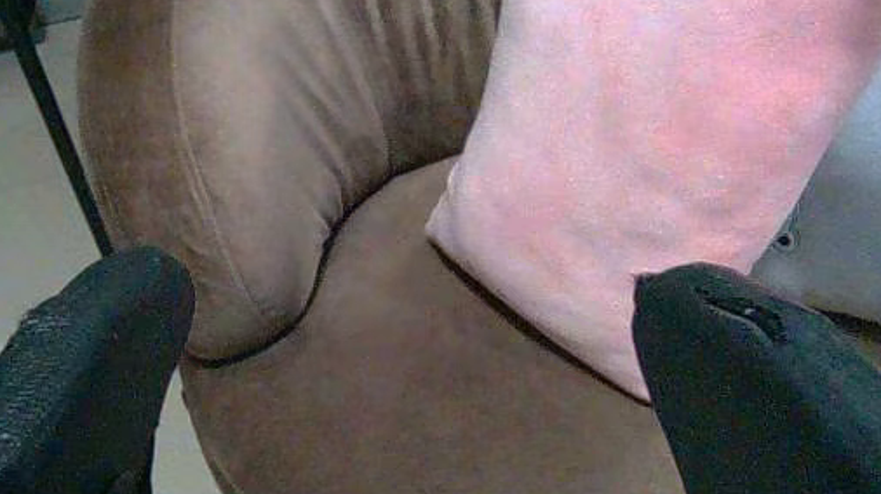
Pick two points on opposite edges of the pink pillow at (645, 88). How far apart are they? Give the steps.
Real size: about 22.5 cm
Edges: (495, 47), (829, 140)
Apparent size = sqrt((829 - 495)^2 + (140 - 47)^2) = 347 px
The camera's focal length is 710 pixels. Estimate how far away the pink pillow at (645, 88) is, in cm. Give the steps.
Depth = focal length * real size / apparent size = 710 * 22.5 / 347 = 46.0 cm
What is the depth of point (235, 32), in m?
0.577
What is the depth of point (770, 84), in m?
0.412
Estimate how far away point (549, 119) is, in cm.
50.1
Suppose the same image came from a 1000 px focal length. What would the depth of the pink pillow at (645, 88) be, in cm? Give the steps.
Depth = focal length * real size / apparent size = 1000 * 22.5 / 347 = 64.8 cm
